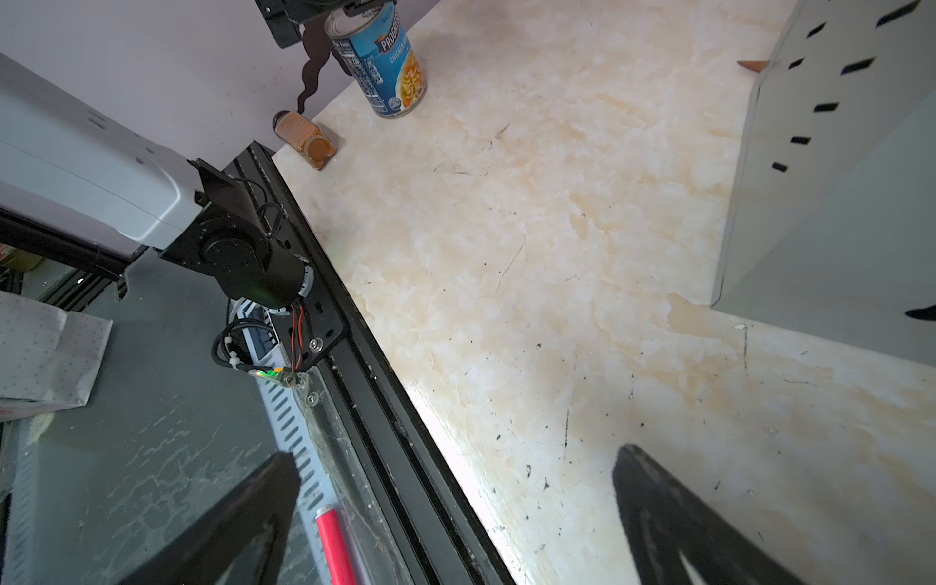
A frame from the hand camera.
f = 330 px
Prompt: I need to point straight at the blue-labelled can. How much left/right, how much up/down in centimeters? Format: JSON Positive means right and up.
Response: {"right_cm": -9, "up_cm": 15}

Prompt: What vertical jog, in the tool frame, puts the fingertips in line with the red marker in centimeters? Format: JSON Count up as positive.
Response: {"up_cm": -20}

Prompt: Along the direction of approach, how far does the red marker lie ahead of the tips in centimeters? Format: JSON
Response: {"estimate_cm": 10}

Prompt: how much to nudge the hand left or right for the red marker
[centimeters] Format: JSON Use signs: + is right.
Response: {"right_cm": -10}

